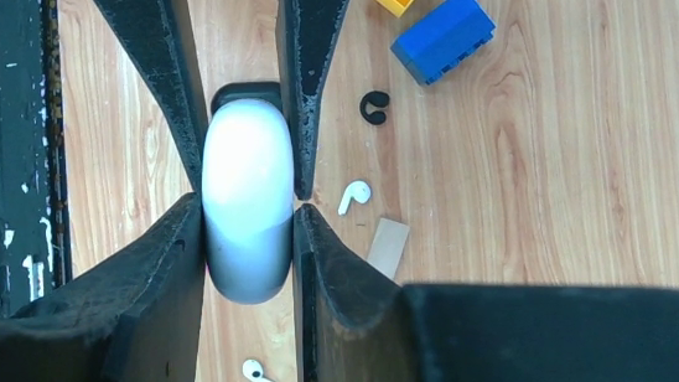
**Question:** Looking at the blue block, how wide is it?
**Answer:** 42 millimetres

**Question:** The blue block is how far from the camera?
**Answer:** 393 millimetres

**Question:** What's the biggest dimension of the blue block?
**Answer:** 68 millimetres

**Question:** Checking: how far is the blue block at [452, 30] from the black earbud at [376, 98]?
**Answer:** 76 millimetres

